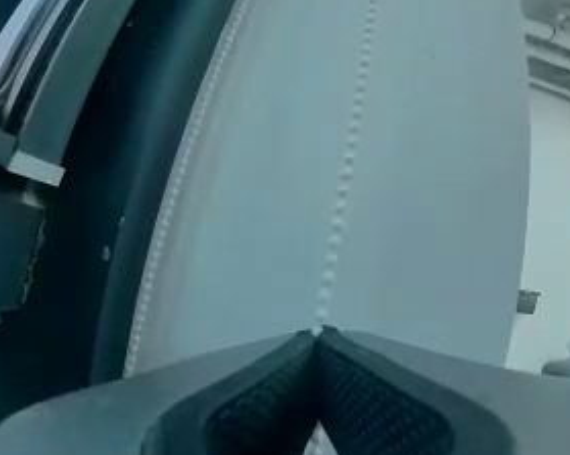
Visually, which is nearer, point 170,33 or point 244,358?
point 244,358

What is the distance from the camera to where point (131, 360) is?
0.17m

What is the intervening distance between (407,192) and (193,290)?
0.444ft

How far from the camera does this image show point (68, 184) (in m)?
0.16

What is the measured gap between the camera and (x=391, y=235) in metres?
0.16

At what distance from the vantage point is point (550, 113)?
5.075ft

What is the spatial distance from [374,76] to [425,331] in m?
0.16

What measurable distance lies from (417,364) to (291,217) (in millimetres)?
107

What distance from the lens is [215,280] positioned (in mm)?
175

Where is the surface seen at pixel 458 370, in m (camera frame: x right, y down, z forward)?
(0.047, 0.041, 0.075)

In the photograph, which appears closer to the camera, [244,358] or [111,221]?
[244,358]

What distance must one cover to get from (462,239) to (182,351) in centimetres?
17.2

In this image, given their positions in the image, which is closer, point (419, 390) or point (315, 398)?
point (419, 390)

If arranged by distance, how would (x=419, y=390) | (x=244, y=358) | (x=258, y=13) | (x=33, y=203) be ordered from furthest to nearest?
(x=258, y=13) → (x=33, y=203) → (x=244, y=358) → (x=419, y=390)

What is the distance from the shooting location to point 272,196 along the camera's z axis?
0.579ft

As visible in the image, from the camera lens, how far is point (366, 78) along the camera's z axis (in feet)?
0.58

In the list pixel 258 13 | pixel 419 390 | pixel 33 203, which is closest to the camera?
pixel 419 390

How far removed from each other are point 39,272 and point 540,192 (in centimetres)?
220.5

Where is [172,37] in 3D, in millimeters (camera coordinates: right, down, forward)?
(-71, -115, 163)

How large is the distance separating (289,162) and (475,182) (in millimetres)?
113

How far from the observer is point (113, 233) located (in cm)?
15.4

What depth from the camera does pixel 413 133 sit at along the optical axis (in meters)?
0.17

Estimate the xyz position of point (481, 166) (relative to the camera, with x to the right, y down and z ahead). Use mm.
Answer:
(119, -35, 163)
